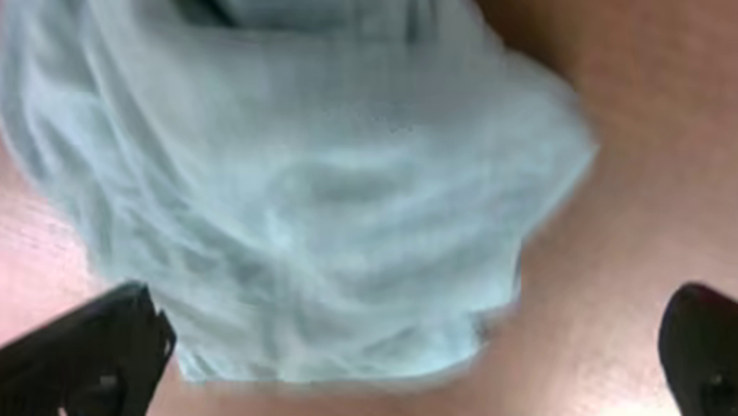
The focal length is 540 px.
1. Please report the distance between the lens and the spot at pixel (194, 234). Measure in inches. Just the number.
6.9
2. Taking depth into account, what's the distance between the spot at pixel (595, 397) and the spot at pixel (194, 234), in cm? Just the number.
16.1
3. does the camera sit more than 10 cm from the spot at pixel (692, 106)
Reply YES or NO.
YES.
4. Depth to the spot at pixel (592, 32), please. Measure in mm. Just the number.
168
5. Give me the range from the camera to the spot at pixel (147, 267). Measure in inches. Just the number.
7.4
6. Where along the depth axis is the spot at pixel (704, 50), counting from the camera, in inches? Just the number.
6.2
